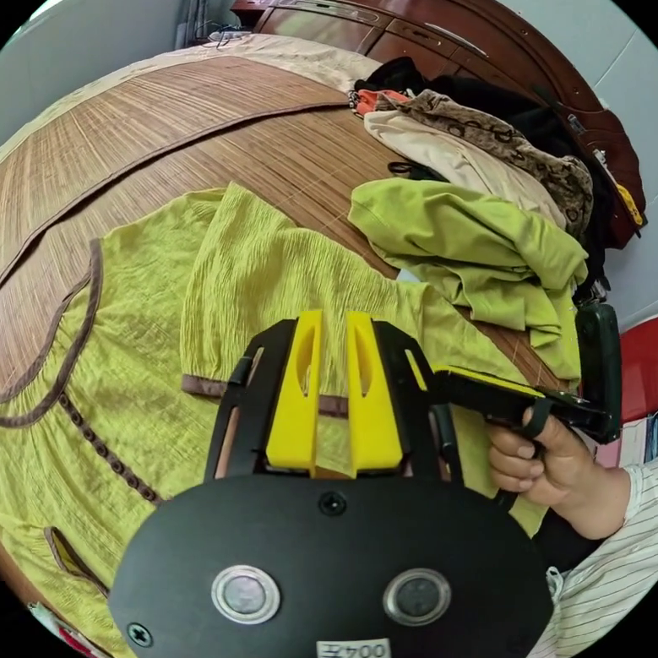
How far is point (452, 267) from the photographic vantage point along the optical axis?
33.9cm

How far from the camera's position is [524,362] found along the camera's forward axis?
0.363m

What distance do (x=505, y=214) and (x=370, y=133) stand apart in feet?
1.425

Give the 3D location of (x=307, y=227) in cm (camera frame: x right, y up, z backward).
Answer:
(-3.3, 14.8, -32.9)

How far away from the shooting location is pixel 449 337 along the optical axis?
1.044 ft

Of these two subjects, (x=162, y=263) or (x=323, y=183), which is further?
(x=323, y=183)

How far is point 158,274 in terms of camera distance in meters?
0.234

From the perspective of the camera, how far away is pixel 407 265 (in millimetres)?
343

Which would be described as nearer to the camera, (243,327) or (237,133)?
(243,327)

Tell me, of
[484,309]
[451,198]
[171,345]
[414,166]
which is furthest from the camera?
[414,166]

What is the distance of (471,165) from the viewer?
0.447 meters

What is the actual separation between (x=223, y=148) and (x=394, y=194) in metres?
0.330

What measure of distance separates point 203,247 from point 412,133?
643mm

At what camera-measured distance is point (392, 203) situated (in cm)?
29.0

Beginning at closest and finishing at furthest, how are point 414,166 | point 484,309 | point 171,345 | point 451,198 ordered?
point 171,345 < point 451,198 < point 484,309 < point 414,166

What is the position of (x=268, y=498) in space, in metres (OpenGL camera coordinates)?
(-0.015, -0.041, -0.049)

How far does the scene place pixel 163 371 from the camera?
0.203 meters

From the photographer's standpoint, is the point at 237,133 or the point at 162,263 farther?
the point at 237,133

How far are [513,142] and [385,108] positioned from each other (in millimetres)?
391

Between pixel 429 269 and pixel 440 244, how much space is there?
0.166 feet

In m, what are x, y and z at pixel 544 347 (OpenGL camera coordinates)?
(0.447, -0.044, -0.373)

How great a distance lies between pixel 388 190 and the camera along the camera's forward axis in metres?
0.289

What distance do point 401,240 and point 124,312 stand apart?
0.350 meters
